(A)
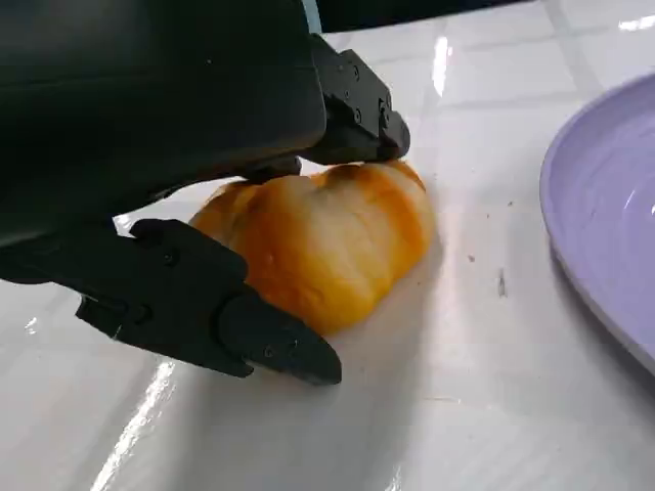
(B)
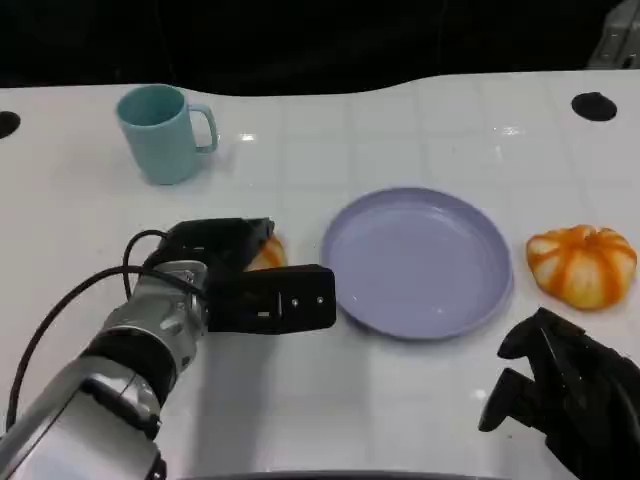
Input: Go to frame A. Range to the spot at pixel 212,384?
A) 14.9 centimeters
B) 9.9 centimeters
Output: A) 14.9 centimeters
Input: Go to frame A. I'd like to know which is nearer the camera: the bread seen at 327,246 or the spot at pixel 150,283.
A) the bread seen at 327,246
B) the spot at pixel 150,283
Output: B) the spot at pixel 150,283
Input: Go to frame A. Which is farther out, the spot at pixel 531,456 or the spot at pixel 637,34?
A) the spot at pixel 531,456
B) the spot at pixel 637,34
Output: B) the spot at pixel 637,34
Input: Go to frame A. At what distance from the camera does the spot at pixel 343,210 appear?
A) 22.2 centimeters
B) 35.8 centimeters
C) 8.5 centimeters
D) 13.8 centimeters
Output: D) 13.8 centimeters
